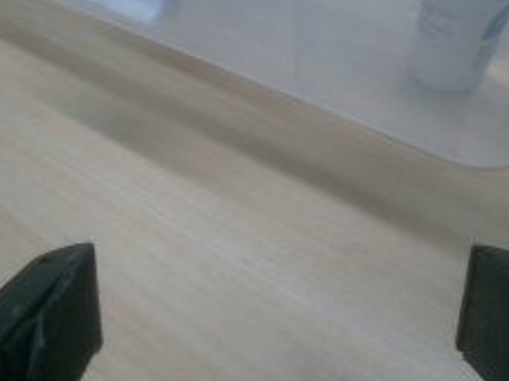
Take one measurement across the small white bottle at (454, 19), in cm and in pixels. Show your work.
Physical span ~ 2.9 cm
Edges: (421, 8), (500, 35)
Apparent span = sqrt((500 - 421)**2 + (35 - 8)**2) = 83 px
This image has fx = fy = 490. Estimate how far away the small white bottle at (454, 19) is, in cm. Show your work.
Distance from the camera = focal length * physical span / apparent span = 490 * 2.9 / 83 = 17.1 cm
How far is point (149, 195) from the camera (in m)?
0.188
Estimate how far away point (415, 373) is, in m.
0.144
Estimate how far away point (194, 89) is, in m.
0.214
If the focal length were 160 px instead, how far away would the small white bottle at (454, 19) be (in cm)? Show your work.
Distance from the camera = focal length * physical span / apparent span = 160 * 2.9 / 83 = 5.6 cm
